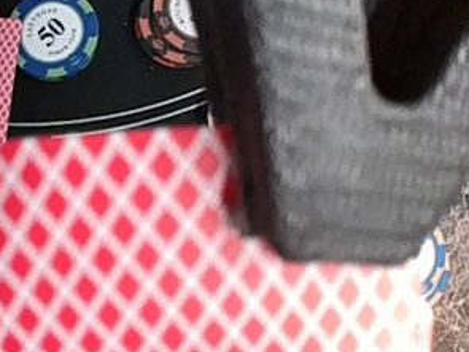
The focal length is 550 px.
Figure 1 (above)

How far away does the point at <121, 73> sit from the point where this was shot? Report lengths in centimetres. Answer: 23.1 centimetres
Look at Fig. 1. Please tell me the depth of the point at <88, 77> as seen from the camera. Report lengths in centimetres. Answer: 23.0 centimetres
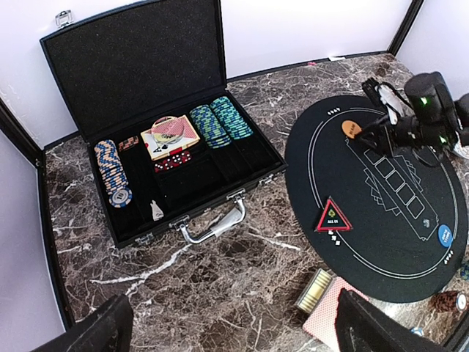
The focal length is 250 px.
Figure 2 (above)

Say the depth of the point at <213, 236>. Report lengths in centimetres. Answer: 37.5 centimetres
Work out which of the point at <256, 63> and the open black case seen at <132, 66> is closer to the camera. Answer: the open black case seen at <132, 66>
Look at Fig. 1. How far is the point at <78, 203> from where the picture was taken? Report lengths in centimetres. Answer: 4.5 centimetres
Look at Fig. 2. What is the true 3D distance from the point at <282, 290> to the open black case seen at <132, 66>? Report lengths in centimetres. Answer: 42.3 centimetres
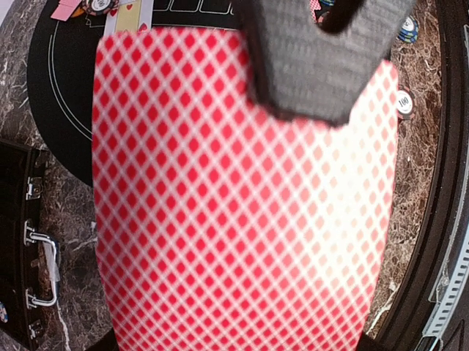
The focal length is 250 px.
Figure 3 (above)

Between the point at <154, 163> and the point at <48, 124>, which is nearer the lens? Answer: the point at <154, 163>
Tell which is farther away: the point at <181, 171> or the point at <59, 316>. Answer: the point at <59, 316>
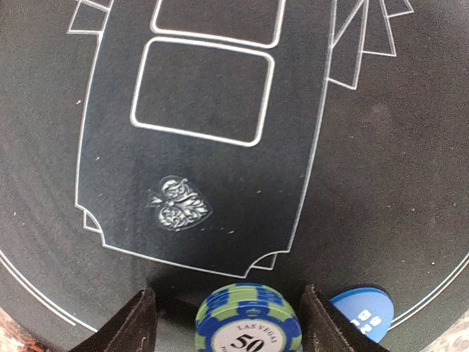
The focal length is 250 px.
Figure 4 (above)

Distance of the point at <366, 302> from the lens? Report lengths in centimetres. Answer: 8.9 centimetres
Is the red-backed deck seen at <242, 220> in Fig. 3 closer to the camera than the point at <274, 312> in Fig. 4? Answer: yes
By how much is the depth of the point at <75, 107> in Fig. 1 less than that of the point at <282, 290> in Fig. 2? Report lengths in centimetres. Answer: 10.9 centimetres
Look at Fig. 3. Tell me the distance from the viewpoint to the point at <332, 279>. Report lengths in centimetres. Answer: 4.8 centimetres
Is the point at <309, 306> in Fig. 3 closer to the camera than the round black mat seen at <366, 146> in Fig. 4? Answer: yes
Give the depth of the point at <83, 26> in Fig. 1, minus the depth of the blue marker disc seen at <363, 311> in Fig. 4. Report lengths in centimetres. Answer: 12.6 centimetres
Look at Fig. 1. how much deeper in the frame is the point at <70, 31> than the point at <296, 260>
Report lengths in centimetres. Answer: 16.8 centimetres
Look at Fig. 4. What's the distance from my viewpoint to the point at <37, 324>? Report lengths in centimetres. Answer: 10.3 centimetres
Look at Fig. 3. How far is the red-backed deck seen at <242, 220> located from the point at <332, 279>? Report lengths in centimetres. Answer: 2.4 centimetres
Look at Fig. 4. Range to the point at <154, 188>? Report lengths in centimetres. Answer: 8.8 centimetres
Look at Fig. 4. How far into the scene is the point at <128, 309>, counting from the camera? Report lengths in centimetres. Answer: 7.4 centimetres
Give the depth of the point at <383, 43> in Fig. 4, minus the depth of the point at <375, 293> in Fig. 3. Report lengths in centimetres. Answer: -15.1 centimetres
